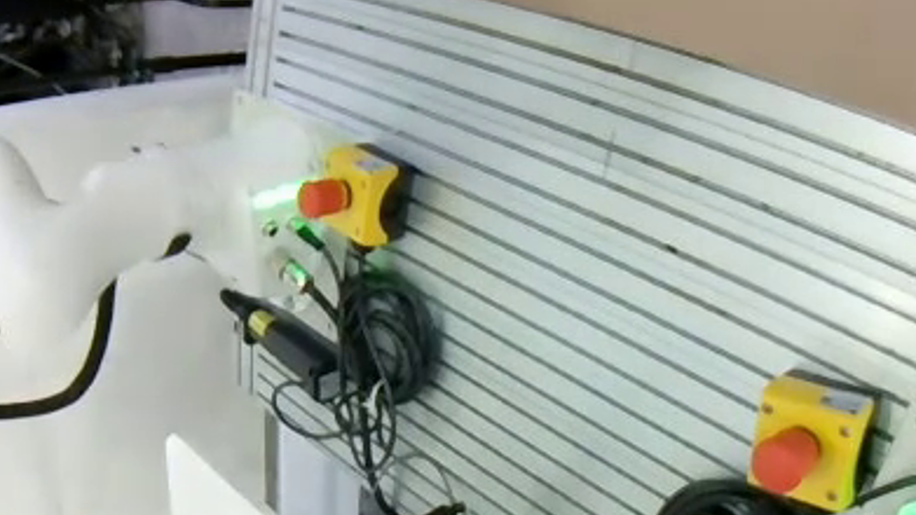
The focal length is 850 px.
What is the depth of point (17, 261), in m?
0.59
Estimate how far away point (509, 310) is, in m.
0.79
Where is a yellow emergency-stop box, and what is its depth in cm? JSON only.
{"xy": [814, 429], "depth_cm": 56.5}
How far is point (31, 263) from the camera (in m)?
0.60
